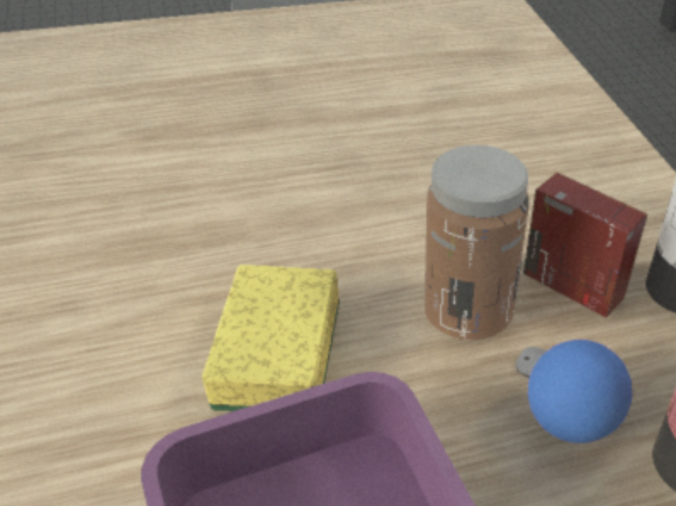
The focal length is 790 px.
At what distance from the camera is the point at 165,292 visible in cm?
59.8

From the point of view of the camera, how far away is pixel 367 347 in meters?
0.545

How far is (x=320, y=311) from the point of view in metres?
0.528

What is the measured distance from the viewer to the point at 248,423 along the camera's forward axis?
17.32 inches

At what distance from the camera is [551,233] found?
1.805 ft

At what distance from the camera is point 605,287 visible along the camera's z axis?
1.762ft

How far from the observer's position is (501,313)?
20.73 inches

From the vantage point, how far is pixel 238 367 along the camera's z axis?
49.5cm

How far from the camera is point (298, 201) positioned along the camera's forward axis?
0.675 m
